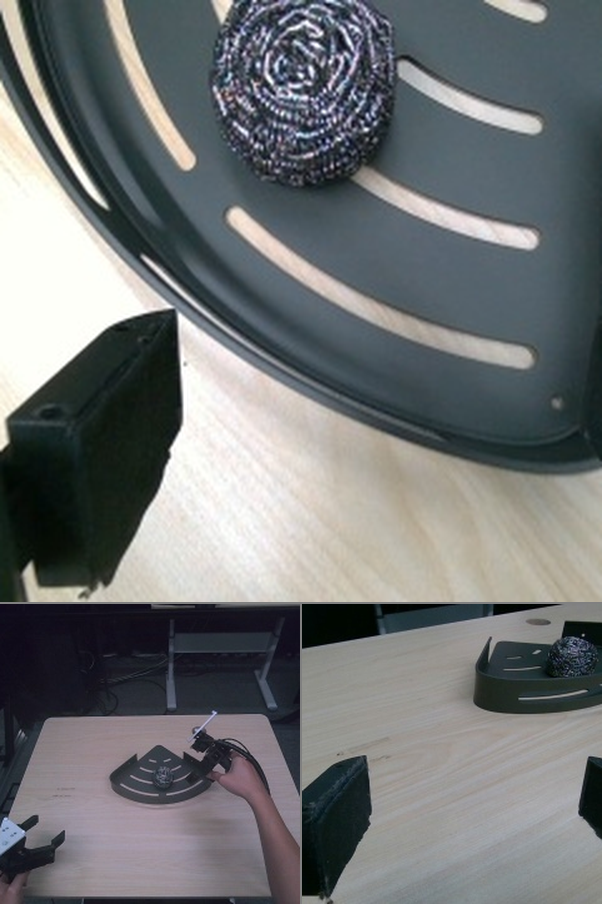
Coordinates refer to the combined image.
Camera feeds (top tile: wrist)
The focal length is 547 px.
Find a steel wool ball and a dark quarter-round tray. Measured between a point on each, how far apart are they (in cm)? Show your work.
Steel wool ball: at (322, 96), depth ≈ 15.8 cm
Dark quarter-round tray: at (550, 161), depth ≈ 18.8 cm
Gap in the image plane ≈ 8.0 cm
Depth gap = 18.8 - 15.8 = 3.0 cm
Distance = sqrt(gap in the image plane^2 + depth gap^2) = sqrt(8.0^2 + 3.0^2) = 8.5 cm
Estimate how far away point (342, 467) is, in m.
0.187
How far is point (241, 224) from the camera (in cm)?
19.6
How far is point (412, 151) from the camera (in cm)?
19.3
